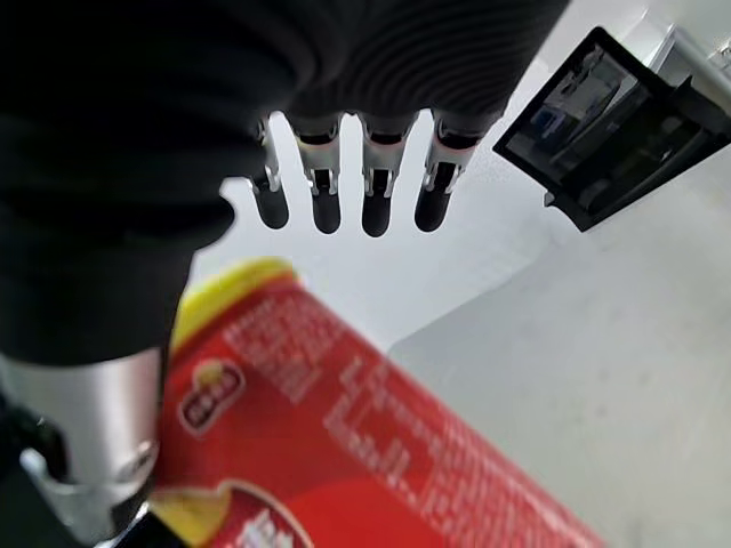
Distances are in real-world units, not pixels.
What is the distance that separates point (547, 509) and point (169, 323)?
0.113 meters

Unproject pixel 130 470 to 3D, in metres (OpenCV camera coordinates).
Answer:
(-0.044, 0.037, 0.074)

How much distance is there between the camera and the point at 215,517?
0.090 meters

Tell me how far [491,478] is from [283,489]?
59 millimetres

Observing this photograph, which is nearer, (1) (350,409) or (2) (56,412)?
(2) (56,412)

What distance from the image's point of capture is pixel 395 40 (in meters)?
0.067

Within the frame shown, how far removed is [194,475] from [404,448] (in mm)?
56

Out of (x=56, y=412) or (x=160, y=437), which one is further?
(x=160, y=437)

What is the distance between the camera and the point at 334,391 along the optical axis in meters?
0.100

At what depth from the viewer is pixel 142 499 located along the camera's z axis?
0.088 metres

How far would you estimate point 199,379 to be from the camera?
0.321ft

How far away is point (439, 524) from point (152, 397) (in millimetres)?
78

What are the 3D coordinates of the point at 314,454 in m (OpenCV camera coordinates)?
(-0.009, 0.044, 0.097)

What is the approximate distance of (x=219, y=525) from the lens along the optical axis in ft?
0.292

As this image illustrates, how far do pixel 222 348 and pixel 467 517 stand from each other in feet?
0.268

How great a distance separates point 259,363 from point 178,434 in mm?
27

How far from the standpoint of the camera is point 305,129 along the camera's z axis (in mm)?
124

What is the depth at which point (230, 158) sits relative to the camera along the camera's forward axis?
55 millimetres

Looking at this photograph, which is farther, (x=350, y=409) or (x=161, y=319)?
(x=350, y=409)

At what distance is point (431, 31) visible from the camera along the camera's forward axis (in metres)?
0.065

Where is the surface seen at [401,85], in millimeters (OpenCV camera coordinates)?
(11, -43, 76)
